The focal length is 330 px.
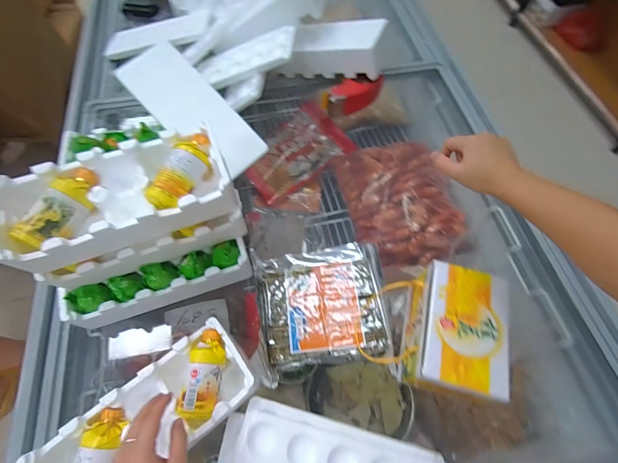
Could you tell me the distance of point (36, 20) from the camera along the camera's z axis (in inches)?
42.97

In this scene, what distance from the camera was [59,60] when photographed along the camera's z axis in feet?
3.926

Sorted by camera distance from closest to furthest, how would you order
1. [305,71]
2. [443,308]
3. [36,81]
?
[443,308], [305,71], [36,81]

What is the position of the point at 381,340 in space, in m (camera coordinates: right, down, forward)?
(0.117, 0.175, 0.530)

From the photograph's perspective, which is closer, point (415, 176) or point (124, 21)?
point (415, 176)

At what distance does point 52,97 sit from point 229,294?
1046mm

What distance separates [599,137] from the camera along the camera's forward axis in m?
1.924

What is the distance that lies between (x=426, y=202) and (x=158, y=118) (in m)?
0.614

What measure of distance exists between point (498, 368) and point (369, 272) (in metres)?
0.236

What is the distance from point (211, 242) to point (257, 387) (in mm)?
230

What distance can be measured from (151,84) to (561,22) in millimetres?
2640

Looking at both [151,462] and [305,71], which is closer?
[151,462]

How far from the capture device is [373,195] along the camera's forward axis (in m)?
0.816

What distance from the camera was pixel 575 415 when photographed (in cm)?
58.8

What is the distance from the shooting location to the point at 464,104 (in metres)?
0.811

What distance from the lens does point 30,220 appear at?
40.3 cm

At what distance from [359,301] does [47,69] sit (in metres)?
1.340

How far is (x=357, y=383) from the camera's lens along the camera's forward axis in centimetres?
67.1

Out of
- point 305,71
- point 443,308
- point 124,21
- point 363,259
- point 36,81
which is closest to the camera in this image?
point 443,308

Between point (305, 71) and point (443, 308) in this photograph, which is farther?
point (305, 71)

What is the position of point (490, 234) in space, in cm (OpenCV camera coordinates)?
(41.5, 0.6, 75.2)

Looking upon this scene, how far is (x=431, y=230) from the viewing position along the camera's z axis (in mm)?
748

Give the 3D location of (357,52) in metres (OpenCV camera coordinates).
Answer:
(0.106, -0.392, 0.719)
